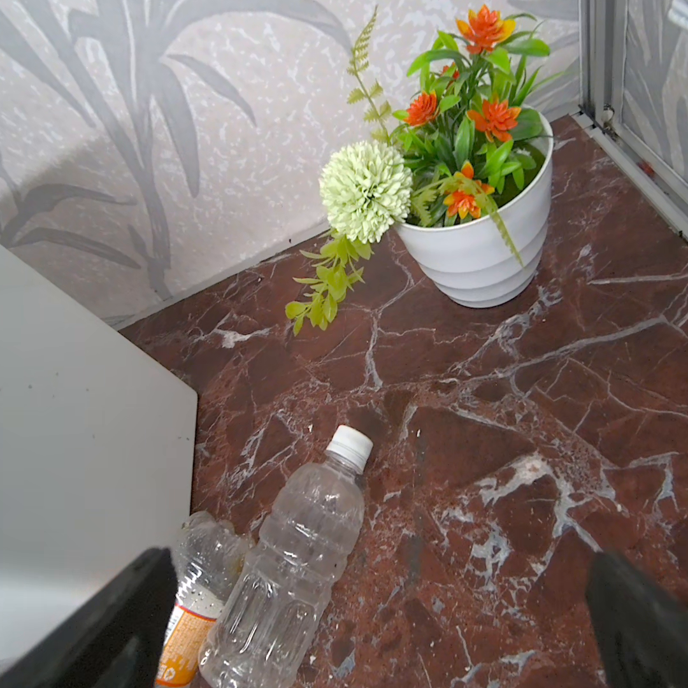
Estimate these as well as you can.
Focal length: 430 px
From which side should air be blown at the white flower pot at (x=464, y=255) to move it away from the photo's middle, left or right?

Left.

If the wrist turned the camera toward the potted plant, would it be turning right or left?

Right.

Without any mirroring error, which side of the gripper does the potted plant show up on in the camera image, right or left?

Right.

